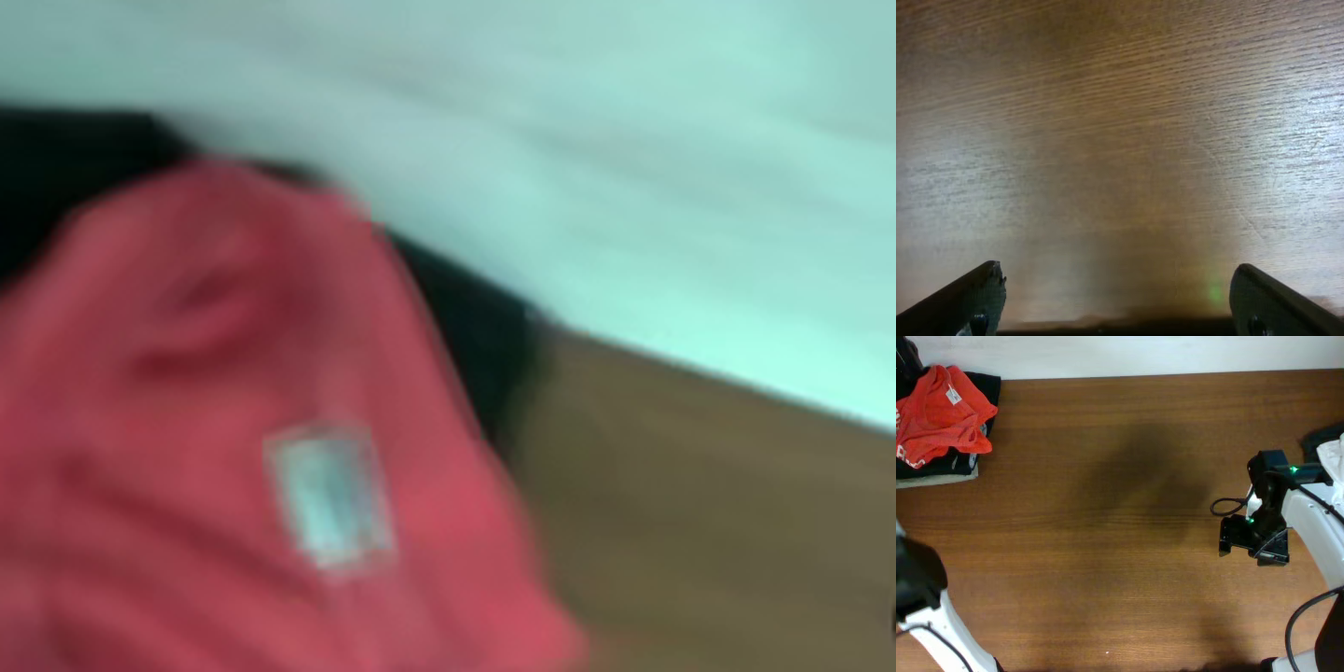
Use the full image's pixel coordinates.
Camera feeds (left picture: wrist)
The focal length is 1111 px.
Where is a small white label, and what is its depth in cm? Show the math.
Pixel: (332, 489)
Endpoints: (314, 426), (353, 572)
Size in pixels = √((353 − 314)² + (572 − 426)²) = 151 px
True size ≈ 4.2 cm
Depth = focal length × true size / size in pixels = 1111 × 4.2 / 151 = 30.9 cm
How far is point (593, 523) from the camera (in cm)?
42.6
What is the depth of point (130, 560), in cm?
30.5
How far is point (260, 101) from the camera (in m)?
0.375
